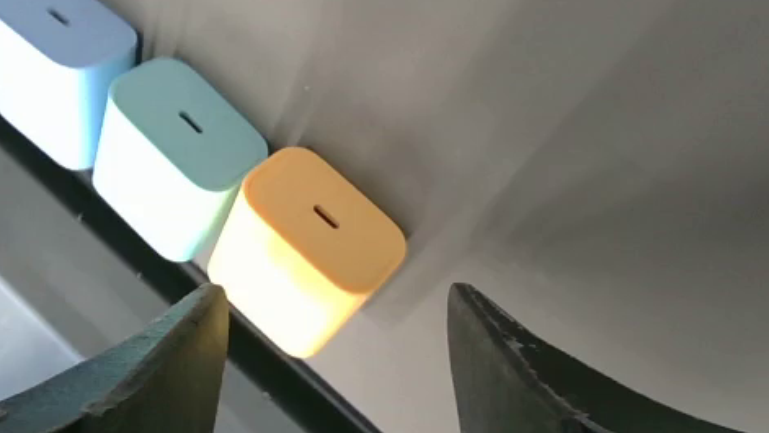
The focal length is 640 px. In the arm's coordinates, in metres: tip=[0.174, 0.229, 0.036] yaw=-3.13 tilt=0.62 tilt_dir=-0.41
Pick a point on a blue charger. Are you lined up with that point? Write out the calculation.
Blue charger: pixel (61, 58)
Spot straight below the gripper: (352, 279)
Error right in the picture ≈ -0.093 m
Error up in the picture ≈ 0.035 m
Picture right, in the arm's axes = (cos(yaw), sin(yaw)) = (cos(-3.13), sin(-3.13)) = (-1.000, -0.012)
Picture up, in the arm's axes = (-sin(yaw), cos(yaw)) = (0.012, -1.000)
Move = error right × picture right + error up × picture up = -0.093 × (-1.000, -0.012) + 0.035 × (0.012, -1.000) = (0.093, -0.034) m
Goal = tip + move = (0.174, 0.229) + (0.093, -0.034) = (0.267, 0.195) m
Length of the move = √(0.093² + (-0.034)²) = 0.099 m
Lined up (within 0.02 m)? 0.099 ≥ 0.02, so no
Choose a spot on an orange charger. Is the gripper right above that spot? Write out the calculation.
Orange charger: pixel (312, 237)
Spot straight below the gripper: (352, 279)
Error right in the picture ≈ -0.013 m
Error up in the picture ≈ 0.007 m
Picture right, in the arm's axes = (cos(yaw), sin(yaw)) = (cos(-3.13), sin(-3.13)) = (-1.000, -0.012)
Picture up, in the arm's axes = (-sin(yaw), cos(yaw)) = (0.012, -1.000)
Move = error right × picture right + error up × picture up = -0.013 × (-1.000, -0.012) + 0.007 × (0.012, -1.000) = (0.013, -0.007) m
Goal = tip + move = (0.174, 0.229) + (0.013, -0.007) = (0.187, 0.222) m
Length of the move = √(0.013² + (-0.007)²) = 0.015 m
Lined up (within 0.02 m)? 0.015 < 0.02, so yes
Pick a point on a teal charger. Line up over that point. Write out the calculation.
Teal charger: pixel (177, 149)
Spot straight below the gripper: (352, 279)
Error right in the picture ≈ -0.054 m
Error up in the picture ≈ 0.019 m
Picture right, in the arm's axes = (cos(yaw), sin(yaw)) = (cos(-3.13), sin(-3.13)) = (-1.000, -0.012)
Picture up, in the arm's axes = (-sin(yaw), cos(yaw)) = (0.012, -1.000)
Move = error right × picture right + error up × picture up = -0.054 × (-1.000, -0.012) + 0.019 × (0.012, -1.000) = (0.054, -0.018) m
Goal = tip + move = (0.174, 0.229) + (0.054, -0.018) = (0.228, 0.211) m
Length of the move = √(0.054² + (-0.018)²) = 0.057 m
Lined up to begin with (within 0.02 m)? 0.057 ≥ 0.02, so no
